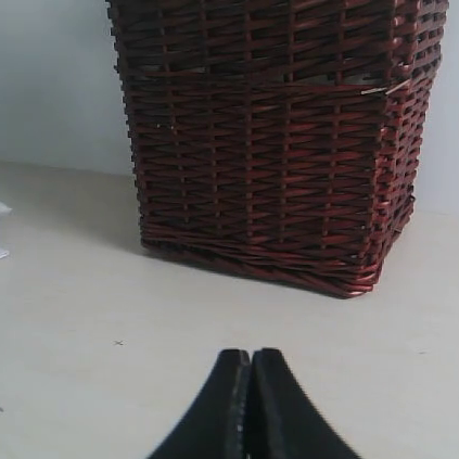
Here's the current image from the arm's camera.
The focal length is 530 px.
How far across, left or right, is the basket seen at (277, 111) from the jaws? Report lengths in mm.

Roughly 30 millimetres right.

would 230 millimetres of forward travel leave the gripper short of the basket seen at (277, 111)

yes

